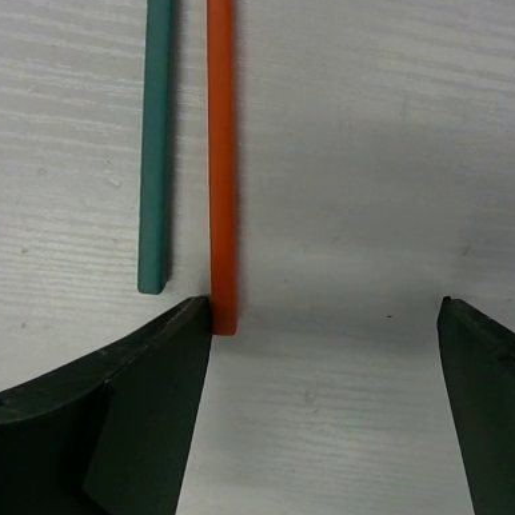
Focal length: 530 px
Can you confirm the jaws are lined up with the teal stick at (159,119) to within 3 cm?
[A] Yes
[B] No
[B] No
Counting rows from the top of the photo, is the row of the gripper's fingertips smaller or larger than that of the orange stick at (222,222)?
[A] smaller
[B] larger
[B] larger
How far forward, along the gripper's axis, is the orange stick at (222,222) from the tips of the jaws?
1.1 cm
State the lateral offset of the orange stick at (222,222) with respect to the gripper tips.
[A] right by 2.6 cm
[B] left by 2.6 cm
[B] left by 2.6 cm
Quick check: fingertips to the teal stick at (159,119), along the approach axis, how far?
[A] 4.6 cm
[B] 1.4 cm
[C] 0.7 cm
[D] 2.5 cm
[D] 2.5 cm
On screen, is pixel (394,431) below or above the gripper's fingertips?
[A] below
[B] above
[A] below
